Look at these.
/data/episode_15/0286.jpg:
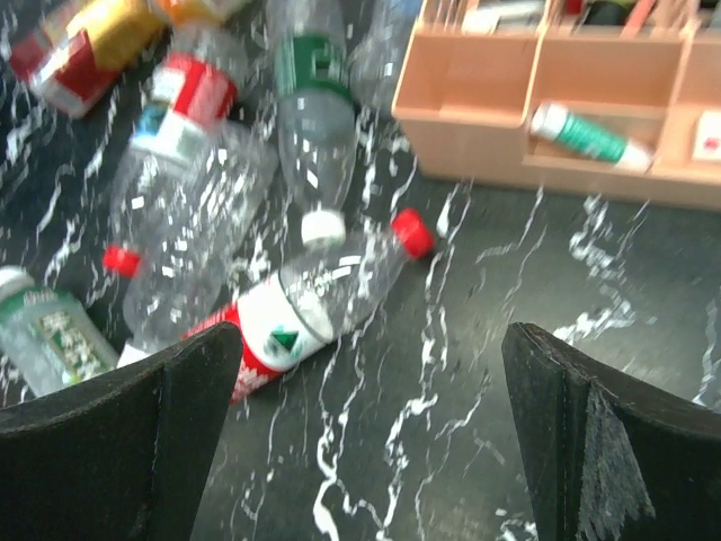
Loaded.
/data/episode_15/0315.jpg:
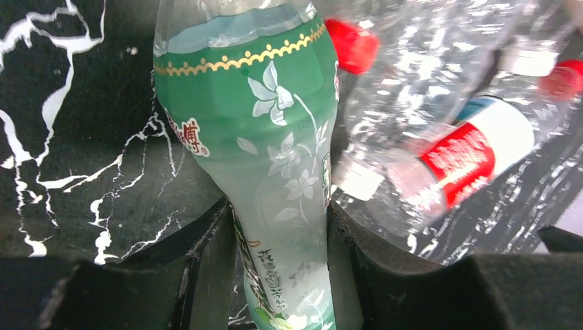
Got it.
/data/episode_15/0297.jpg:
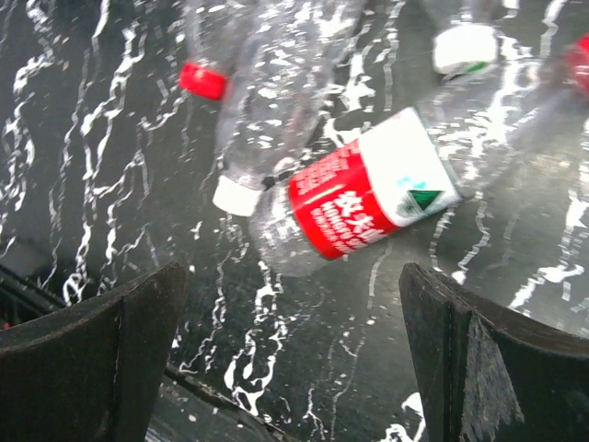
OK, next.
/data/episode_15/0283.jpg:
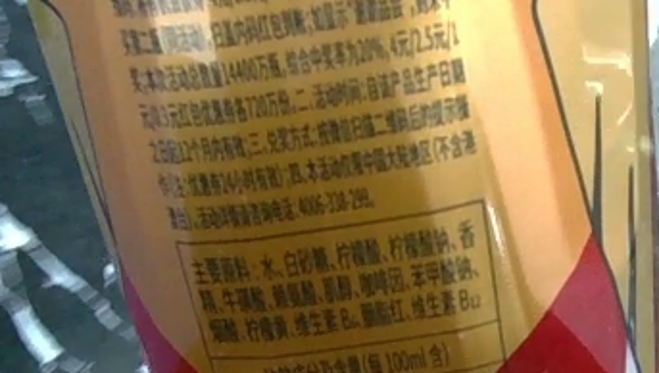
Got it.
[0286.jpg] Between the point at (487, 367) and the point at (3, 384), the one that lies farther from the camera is the point at (3, 384).
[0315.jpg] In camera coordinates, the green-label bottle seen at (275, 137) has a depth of 0.089 m.
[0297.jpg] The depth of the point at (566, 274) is 0.236 m.
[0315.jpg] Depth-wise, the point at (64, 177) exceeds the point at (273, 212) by 0.053 m.
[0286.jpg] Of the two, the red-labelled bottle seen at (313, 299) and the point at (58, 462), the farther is the red-labelled bottle seen at (313, 299).
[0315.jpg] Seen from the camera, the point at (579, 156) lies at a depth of 0.437 m.
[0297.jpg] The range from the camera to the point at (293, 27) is 0.244 m.
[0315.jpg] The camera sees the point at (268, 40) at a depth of 0.082 m.
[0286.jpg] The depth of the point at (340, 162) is 0.373 m.
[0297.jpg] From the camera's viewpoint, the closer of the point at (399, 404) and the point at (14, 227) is the point at (399, 404).
